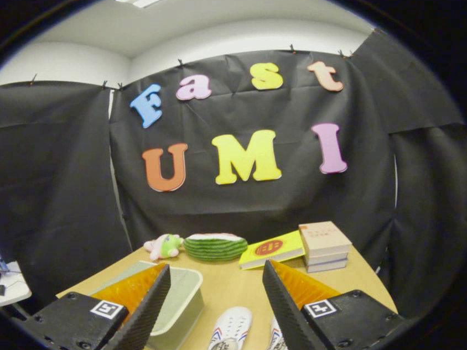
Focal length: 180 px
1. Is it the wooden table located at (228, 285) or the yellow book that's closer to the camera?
the wooden table
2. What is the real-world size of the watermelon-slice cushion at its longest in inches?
11.0in
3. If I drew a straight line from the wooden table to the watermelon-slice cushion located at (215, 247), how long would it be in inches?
8.0in
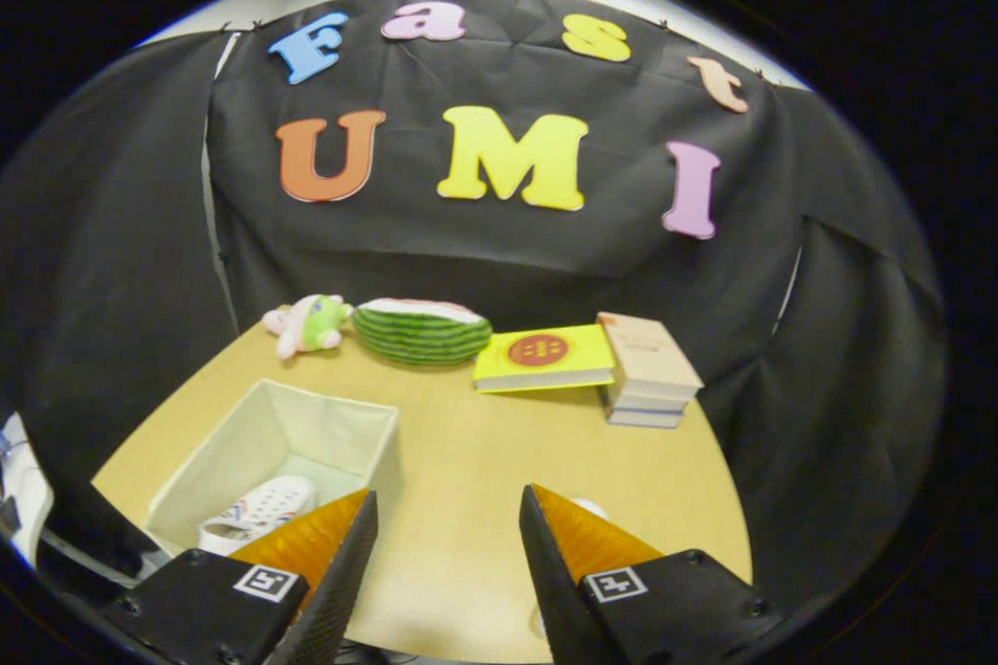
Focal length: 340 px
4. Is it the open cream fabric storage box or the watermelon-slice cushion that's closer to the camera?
the open cream fabric storage box
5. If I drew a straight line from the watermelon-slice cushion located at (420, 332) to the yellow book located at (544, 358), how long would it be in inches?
9.6in
